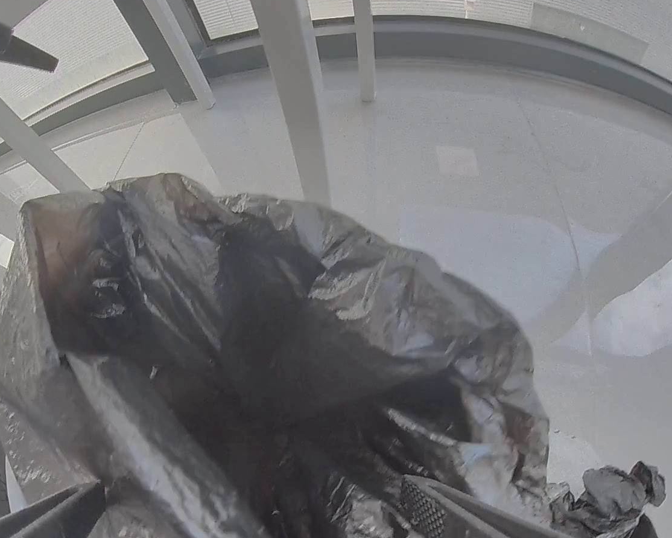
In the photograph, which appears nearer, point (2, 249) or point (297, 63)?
point (297, 63)

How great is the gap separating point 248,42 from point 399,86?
327mm

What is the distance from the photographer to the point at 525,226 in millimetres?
393

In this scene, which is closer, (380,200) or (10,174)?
(380,200)

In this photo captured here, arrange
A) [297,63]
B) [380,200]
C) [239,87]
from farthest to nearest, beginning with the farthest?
[239,87], [380,200], [297,63]

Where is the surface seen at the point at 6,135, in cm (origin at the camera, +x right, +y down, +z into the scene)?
(-32.9, -16.8, 20.6)

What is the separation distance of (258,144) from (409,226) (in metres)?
0.28

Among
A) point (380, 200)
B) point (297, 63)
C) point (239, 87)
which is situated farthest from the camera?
point (239, 87)

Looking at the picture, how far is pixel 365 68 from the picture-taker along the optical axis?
48.4 centimetres

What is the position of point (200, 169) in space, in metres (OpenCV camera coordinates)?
(-0.218, -0.175, 0.487)

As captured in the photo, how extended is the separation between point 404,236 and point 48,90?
3.508 feet

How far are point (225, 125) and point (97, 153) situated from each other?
12.82 inches

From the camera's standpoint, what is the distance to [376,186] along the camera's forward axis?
1.423ft

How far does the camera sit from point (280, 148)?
491 mm

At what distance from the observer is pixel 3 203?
1.841ft

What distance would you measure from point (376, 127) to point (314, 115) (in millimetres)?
320

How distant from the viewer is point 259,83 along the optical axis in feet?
1.95

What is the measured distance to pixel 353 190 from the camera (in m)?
0.43

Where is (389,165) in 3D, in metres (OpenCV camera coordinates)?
(0.078, -0.146, 0.452)

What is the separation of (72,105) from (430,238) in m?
0.94

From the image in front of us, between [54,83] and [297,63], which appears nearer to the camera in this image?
[297,63]

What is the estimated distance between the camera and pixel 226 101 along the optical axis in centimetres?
57.6

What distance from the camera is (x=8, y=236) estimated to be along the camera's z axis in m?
0.50
